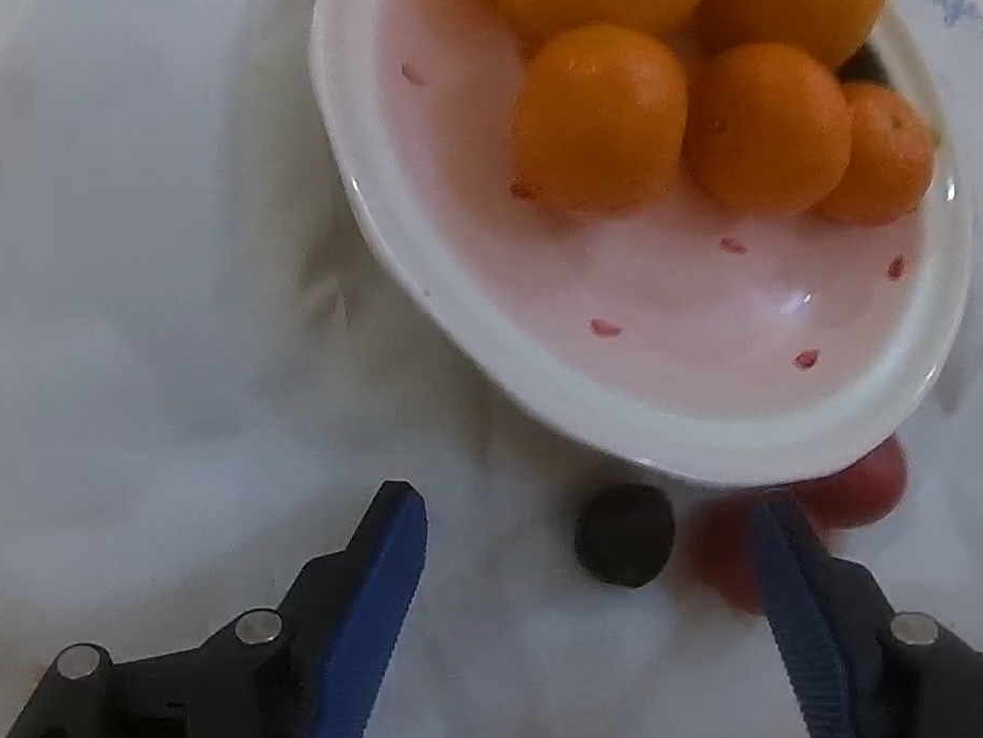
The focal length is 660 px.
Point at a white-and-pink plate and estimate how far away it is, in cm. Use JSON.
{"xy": [670, 444], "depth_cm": 12.6}
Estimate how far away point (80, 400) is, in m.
0.094
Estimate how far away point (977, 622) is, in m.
0.174
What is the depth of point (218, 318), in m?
0.110
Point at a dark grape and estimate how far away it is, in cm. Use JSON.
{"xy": [623, 533], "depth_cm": 13.3}
